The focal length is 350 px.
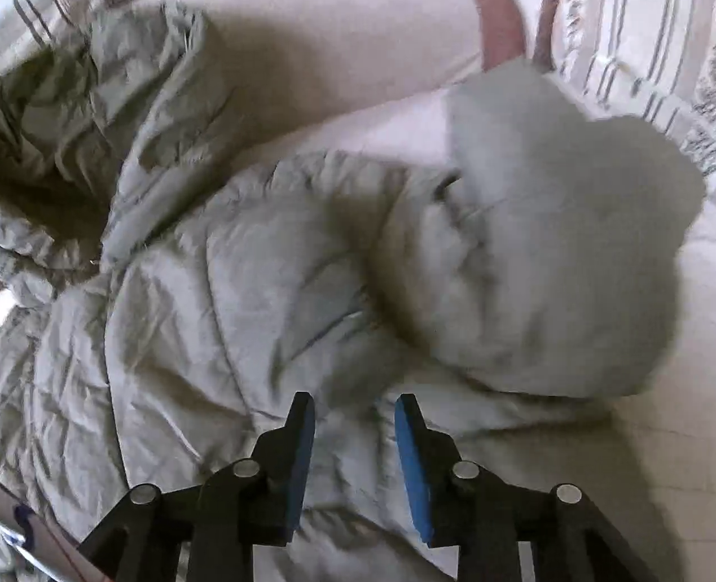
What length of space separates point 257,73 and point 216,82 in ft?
0.287

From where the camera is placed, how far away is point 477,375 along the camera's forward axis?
0.147 metres

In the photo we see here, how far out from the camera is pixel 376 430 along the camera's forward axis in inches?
5.92

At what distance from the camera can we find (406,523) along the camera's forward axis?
122 mm

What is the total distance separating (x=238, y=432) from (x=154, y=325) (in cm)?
8.9

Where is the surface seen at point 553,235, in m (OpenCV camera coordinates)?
(0.082, -0.024, 0.128)

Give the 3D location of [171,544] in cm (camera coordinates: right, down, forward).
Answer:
(-4.4, 5.9, 5.6)

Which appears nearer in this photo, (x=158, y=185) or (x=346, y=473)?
(x=346, y=473)

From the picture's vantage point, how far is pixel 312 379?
0.149 metres

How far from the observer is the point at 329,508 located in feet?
0.429

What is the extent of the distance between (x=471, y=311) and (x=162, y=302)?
0.587 feet

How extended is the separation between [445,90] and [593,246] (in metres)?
0.329

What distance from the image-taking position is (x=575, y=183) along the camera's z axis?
0.126 metres

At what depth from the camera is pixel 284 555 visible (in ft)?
0.385

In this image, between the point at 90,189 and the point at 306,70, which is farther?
the point at 306,70

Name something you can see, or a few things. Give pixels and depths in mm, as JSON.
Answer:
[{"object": "jacket", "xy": [190, 318], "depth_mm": 181}]

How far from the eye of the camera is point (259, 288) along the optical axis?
0.157 meters

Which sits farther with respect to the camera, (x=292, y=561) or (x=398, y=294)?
(x=398, y=294)
